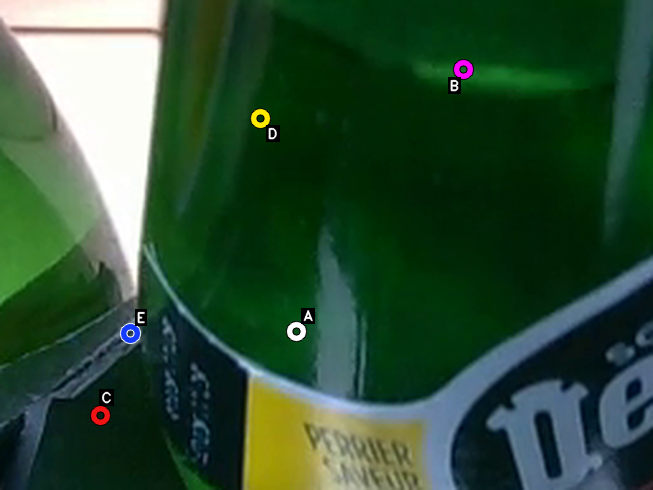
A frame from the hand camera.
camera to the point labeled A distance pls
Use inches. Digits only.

3.2

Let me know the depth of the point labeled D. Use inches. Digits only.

3.0

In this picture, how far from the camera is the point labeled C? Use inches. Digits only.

3.9

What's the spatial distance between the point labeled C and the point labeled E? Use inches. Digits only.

0.6

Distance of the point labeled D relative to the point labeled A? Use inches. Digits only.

0.7

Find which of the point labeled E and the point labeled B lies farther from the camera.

point labeled E

